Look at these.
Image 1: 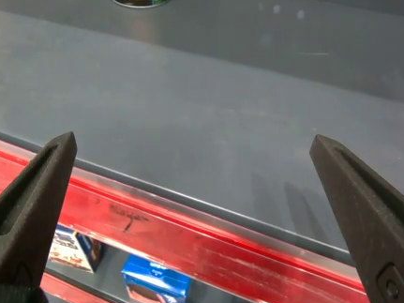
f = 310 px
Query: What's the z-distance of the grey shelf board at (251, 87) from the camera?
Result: about 9.7 inches
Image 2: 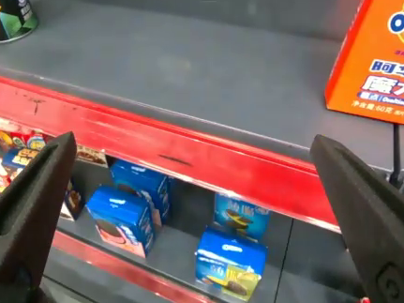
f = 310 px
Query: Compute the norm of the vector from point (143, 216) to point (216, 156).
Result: about 12.5 inches
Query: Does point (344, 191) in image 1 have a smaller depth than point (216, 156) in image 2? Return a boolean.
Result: true
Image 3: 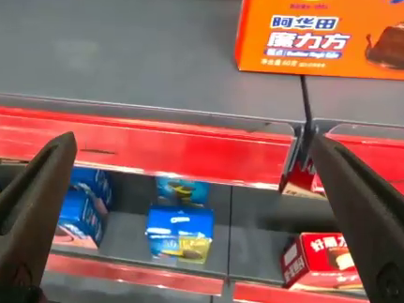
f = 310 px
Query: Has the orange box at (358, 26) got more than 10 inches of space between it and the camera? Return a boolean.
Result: false
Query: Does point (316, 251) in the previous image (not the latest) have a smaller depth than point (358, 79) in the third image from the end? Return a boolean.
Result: false
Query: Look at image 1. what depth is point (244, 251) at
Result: about 6.7 inches
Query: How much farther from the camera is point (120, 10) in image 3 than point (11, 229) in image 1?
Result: 7.6 inches
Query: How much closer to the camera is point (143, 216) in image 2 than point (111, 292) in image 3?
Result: 5.7 inches
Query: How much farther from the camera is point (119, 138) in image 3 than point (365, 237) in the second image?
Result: 4.5 inches
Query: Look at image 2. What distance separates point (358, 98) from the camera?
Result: about 8.5 inches
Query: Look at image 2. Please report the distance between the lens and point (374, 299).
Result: about 3.5 inches
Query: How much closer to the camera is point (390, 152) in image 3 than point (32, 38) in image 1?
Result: 2.6 inches
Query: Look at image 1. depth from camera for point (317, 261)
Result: about 6.5 inches
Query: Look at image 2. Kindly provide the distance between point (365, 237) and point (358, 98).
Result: about 5.9 inches
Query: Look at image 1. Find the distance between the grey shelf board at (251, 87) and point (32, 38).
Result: about 7.9 inches
